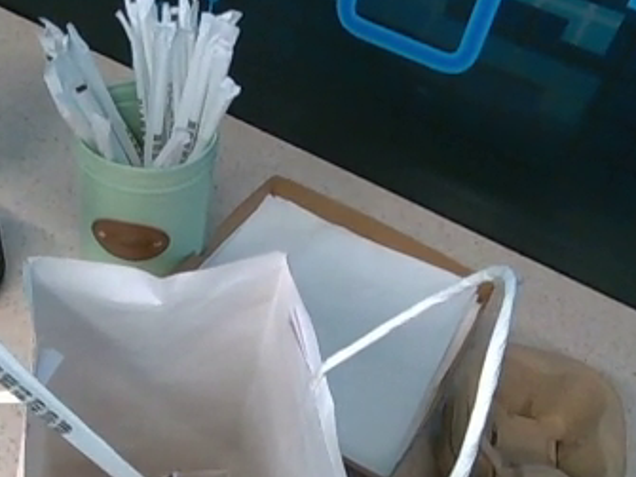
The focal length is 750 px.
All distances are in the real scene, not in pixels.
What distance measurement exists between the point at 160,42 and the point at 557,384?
1.196 feet

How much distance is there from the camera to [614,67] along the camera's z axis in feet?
1.984

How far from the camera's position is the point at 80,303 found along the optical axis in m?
0.294

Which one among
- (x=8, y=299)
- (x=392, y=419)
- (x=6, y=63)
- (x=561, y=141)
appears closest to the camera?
(x=392, y=419)

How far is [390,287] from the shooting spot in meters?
0.626

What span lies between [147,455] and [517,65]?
0.431 metres

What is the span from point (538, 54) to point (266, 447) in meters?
0.414

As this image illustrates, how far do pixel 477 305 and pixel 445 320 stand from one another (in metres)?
0.032

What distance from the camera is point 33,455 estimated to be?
0.264 meters

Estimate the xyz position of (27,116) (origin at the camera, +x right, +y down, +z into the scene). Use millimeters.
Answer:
(-299, -126, 744)

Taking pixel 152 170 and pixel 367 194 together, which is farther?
pixel 367 194

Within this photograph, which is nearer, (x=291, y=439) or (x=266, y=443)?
(x=291, y=439)

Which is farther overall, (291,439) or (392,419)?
(392,419)

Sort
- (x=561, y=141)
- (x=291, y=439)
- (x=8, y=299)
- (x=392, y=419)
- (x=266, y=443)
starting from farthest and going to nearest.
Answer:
1. (x=561, y=141)
2. (x=8, y=299)
3. (x=392, y=419)
4. (x=266, y=443)
5. (x=291, y=439)

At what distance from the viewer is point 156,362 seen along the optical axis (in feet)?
1.105

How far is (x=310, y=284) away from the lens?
618mm

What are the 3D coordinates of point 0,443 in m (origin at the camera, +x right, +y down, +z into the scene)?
(-0.225, 0.146, 0.498)

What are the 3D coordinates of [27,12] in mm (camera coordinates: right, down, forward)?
(-347, -271, 867)

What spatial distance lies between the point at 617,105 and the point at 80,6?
55.9 cm

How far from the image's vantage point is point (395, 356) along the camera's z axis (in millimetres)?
577

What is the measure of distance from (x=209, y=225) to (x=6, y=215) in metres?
0.185

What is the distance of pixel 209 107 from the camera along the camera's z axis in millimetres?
528

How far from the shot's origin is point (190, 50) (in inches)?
20.74
